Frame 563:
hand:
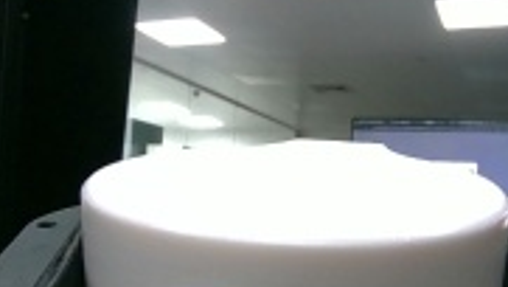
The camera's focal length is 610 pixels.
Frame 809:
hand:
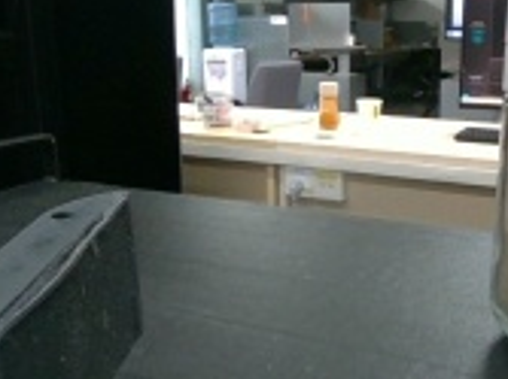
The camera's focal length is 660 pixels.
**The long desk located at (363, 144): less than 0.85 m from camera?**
No.

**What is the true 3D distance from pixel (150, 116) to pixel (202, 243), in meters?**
1.07 m.

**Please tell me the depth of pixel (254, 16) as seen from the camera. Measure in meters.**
5.23 m.

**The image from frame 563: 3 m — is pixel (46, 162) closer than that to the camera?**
Yes.

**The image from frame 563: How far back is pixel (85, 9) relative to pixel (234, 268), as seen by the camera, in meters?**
1.29 m.

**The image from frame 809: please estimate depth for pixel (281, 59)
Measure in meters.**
5.05 m.

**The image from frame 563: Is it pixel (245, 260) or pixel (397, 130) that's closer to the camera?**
Pixel (245, 260).

